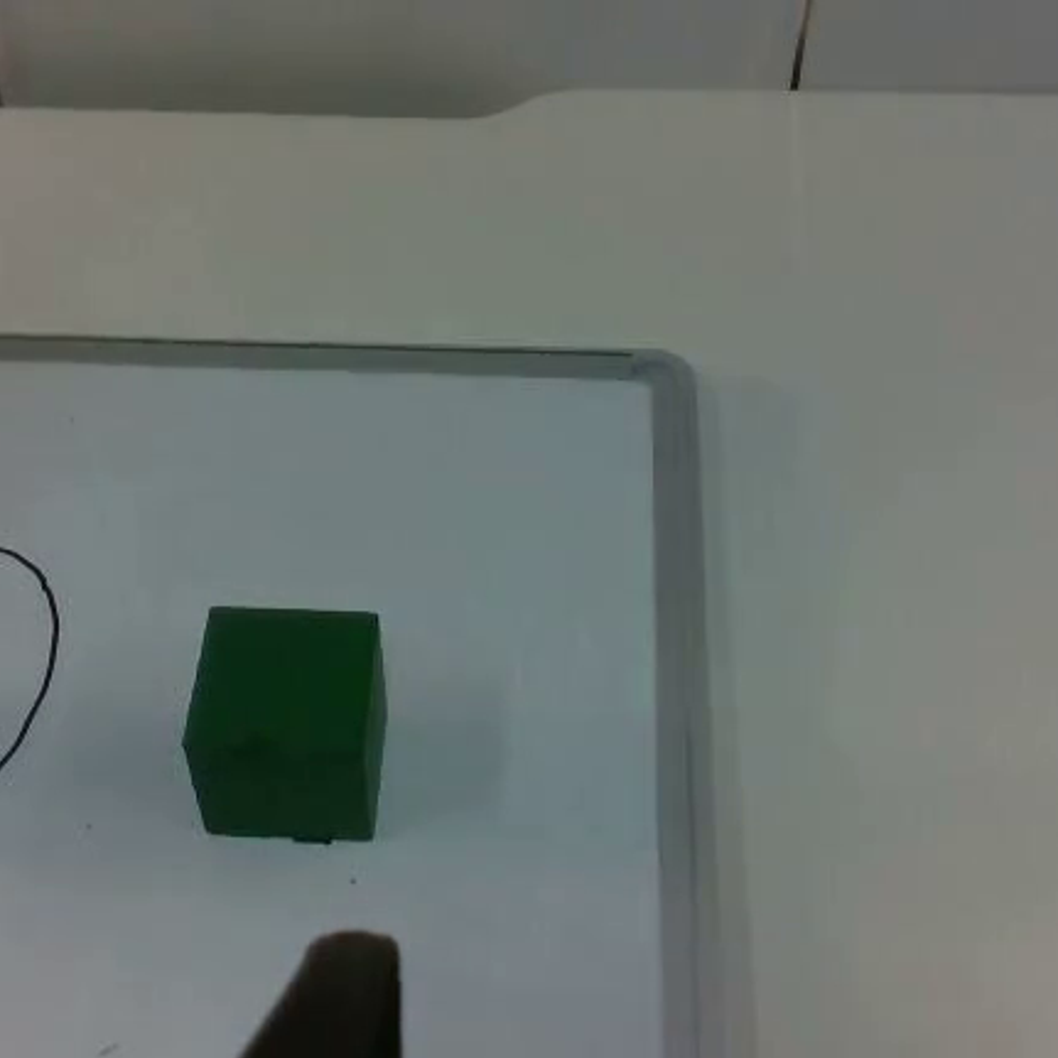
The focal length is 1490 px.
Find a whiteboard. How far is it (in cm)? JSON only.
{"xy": [20, 1005], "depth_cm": 40.8}
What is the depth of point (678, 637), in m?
0.486
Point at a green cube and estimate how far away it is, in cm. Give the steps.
Pixel: (283, 737)
Endpoints: (279, 834), (291, 609)
Size in the image = √((291 − 279)² + (834 − 609)²) = 225 px
Actual size ≈ 6.5 cm
Distance from the camera = focal length × actual size / size in the image = 1490 × 6.5 / 225 = 43.0 cm
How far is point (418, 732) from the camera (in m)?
0.464
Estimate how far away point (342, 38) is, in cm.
72.0
